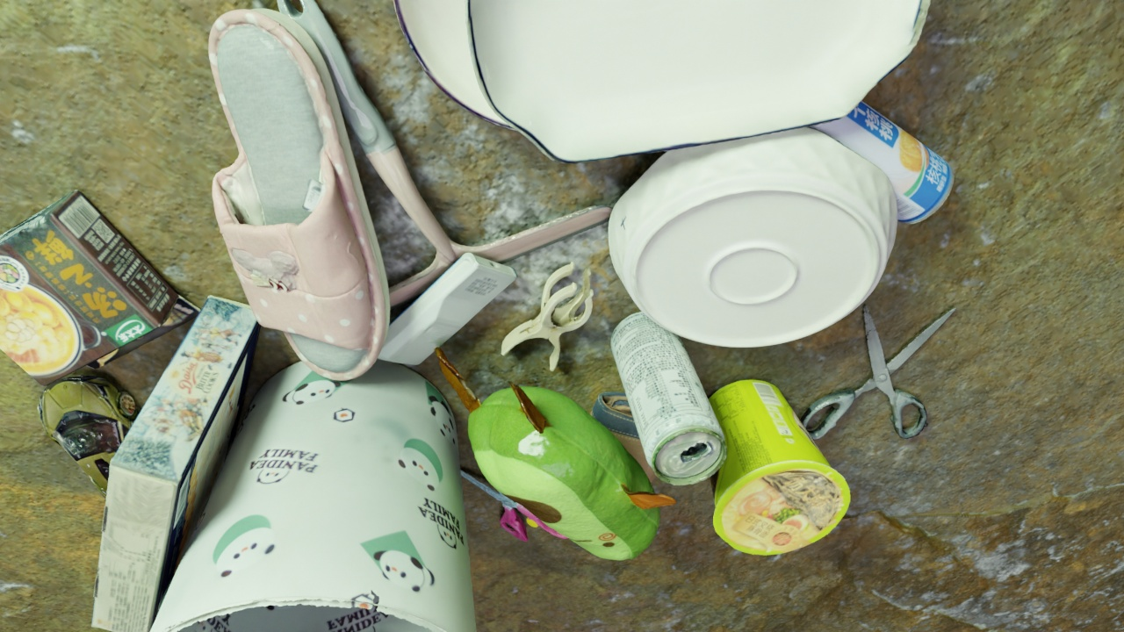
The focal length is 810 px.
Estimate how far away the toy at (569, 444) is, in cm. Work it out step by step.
Edges: (435, 351), (654, 538)
Physical size ≈ 22.8 cm
Apparent size = √((654 - 435)² + (538 - 351)²) = 288 px
Depth = focal length × physical size / apparent size = 810 × 22.8 / 288 = 64.1 cm
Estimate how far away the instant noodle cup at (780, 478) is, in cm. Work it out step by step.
Edges: (766, 381), (766, 555)
Physical size ≈ 15.2 cm
Apparent size = 555 - 381 = 174 px
Depth = focal length × physical size / apparent size = 810 × 15.2 / 174 = 70.8 cm
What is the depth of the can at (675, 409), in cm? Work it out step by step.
Edges: (629, 316), (700, 481)
Physical size ≈ 14.0 cm
Apparent size = √((700 - 629)² + (481 - 316)²) = 180 px
Depth = focal length × physical size / apparent size = 810 × 14.0 / 180 = 63.0 cm
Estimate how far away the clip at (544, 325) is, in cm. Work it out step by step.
Edges: (565, 264), (506, 354)
Physical size ≈ 8.6 cm
Apparent size = √((565 - 506)² + (354 - 264)²) = 108 px
Depth = focal length × physical size / apparent size = 810 × 8.6 / 108 = 64.5 cm
